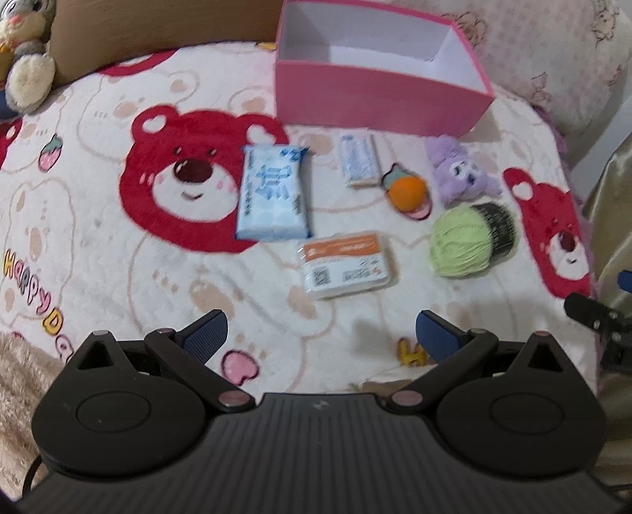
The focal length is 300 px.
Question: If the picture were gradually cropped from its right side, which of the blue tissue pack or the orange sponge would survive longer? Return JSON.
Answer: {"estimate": "the blue tissue pack"}

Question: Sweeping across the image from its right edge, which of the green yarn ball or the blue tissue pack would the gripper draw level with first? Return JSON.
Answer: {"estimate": "the green yarn ball"}

